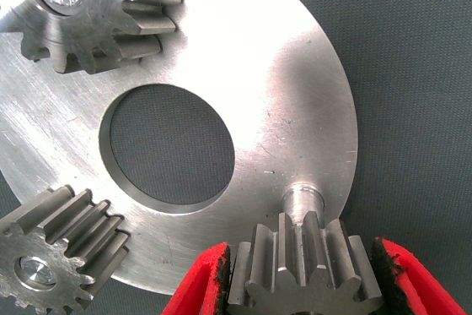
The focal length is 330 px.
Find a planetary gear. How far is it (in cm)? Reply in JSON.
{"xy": [62, 247], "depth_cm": 10.3}
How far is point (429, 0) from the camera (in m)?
0.10
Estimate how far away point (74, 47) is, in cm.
7.7
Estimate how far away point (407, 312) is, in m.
0.07
